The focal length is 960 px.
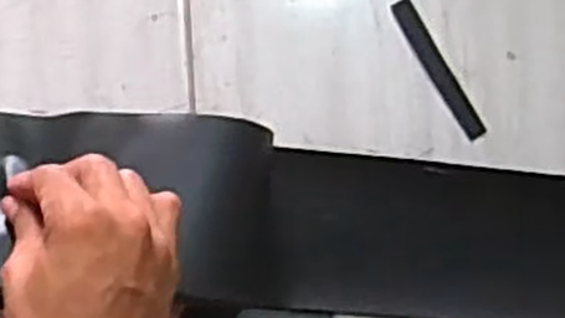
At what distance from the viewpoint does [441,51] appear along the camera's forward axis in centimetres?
62.0

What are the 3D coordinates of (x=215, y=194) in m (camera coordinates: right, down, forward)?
(-0.038, 0.020, 0.551)

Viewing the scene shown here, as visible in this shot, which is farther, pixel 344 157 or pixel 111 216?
pixel 344 157

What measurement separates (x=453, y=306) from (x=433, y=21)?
7.12 inches

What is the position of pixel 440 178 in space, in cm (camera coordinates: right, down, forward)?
(9.9, 1.2, 61.4)

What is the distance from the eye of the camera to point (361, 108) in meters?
0.612

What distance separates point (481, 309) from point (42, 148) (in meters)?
0.291

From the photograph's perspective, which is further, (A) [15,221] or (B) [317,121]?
(B) [317,121]

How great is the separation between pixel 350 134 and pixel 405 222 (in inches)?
2.56

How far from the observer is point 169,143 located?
533mm

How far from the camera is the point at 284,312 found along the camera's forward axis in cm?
59.2

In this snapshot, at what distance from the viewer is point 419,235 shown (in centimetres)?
61.0

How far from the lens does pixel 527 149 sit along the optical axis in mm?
623

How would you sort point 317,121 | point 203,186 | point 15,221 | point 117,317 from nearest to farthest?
point 117,317
point 15,221
point 203,186
point 317,121

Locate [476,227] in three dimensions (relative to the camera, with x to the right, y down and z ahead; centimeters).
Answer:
(12.2, 4.4, 61.6)

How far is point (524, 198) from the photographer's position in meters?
0.622

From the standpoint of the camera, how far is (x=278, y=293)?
0.579 m

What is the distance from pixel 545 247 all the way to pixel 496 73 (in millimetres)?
115

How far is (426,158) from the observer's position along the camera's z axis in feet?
2.004

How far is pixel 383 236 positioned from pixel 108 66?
201 millimetres

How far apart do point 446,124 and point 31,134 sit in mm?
258

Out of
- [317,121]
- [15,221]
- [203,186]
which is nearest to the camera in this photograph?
[15,221]

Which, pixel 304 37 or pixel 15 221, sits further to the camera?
pixel 304 37
